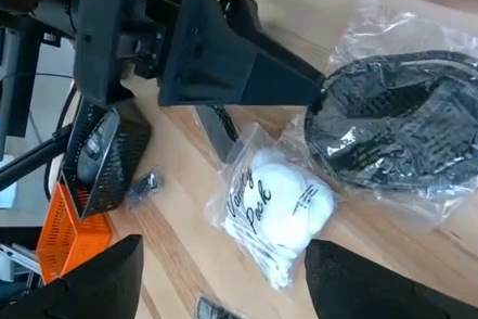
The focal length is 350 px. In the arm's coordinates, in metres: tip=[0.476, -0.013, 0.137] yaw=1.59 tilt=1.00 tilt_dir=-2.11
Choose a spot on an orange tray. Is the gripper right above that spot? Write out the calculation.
Orange tray: at (74, 252)
Where the gripper would land: (416, 238)
Error right in the image ≈ -0.386 m
Error up in the image ≈ -0.029 m
Image right, in the arm's axes = (cos(yaw), sin(yaw)) = (cos(1.59), sin(1.59)) = (-0.019, 1.000)
Image up, in the arm's axes = (-sin(yaw), cos(yaw)) = (-1.000, -0.019)
Move = error right × image right + error up × image up = -0.386 × (-0.019, 1.000) + (-0.029) × (-1.000, -0.019) = (0.036, -0.385) m
Goal = tip + move = (0.476, -0.013) + (0.036, -0.385) = (0.512, -0.398) m
Length of the move = √(0.036² + (-0.385)²) = 0.387 m
Lined up (within 0.02 m)? 0.387 ≥ 0.02, so no
